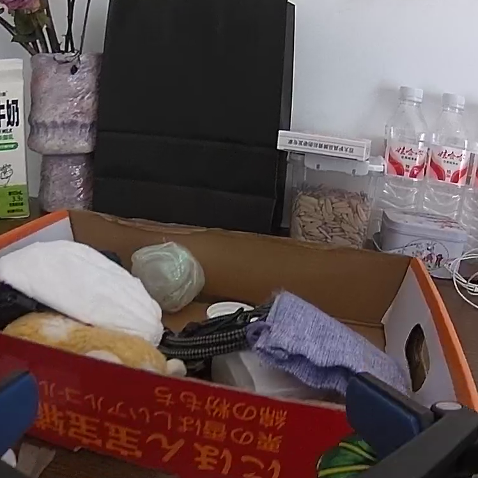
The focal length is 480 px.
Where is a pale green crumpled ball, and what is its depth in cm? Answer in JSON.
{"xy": [168, 271], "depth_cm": 38.3}
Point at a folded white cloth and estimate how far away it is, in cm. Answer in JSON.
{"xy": [90, 287], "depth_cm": 30.0}
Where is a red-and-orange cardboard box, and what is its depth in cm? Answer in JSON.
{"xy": [142, 415], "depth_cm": 21.6}
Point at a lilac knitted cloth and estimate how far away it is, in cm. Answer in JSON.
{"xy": [320, 346], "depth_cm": 24.4}
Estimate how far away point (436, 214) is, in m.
0.577
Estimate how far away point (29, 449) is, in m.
0.237
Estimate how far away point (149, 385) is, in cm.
20.7
